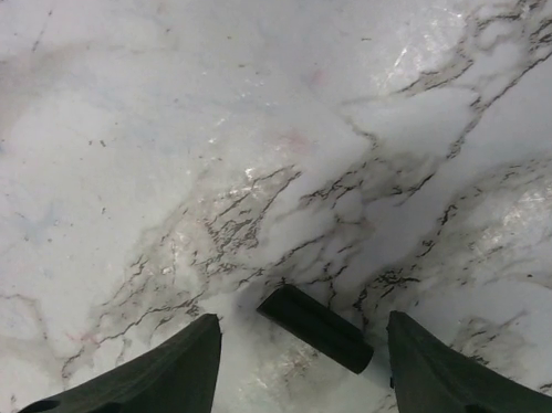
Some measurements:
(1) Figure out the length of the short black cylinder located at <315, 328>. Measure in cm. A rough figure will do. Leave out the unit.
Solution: 4
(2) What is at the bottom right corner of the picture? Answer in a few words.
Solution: a black gripper finger
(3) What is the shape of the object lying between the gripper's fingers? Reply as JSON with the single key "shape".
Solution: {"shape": "cylinder"}
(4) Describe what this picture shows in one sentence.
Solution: A short black cylinder lies on a white marble-patterned surface with dark veins, between the two black fingers of a gripper.
